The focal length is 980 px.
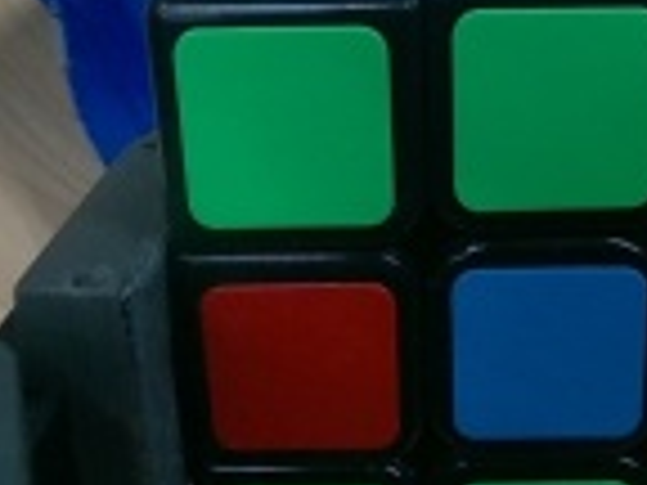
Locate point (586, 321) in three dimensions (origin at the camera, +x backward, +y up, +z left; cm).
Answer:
(-7.6, -0.6, -2.1)

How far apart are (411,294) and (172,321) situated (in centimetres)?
1.9

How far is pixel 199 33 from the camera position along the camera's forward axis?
69mm

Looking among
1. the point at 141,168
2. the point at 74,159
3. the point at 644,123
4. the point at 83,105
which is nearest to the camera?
the point at 644,123

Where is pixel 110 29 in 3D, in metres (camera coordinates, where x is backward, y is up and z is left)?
(-0.189, 0.041, 0.040)

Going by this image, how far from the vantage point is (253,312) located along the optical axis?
77 mm

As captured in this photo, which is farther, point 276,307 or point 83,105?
point 83,105

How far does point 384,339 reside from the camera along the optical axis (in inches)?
3.04

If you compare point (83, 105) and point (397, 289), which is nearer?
point (397, 289)

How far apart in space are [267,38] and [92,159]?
0.160 meters

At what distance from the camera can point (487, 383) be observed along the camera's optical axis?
78 mm

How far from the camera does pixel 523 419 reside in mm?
79

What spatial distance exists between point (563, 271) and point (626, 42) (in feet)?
0.060

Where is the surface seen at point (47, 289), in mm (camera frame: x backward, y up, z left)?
(-71, -3, 19)

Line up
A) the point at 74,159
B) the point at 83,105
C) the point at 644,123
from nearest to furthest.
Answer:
the point at 644,123
the point at 83,105
the point at 74,159

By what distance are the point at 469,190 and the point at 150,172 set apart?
1.30 inches

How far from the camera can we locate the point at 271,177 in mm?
73

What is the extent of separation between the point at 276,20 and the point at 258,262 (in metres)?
0.019

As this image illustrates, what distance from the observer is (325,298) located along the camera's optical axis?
0.077 metres

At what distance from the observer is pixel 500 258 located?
74 millimetres

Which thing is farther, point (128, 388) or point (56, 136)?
point (56, 136)

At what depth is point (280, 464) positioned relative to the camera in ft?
0.271
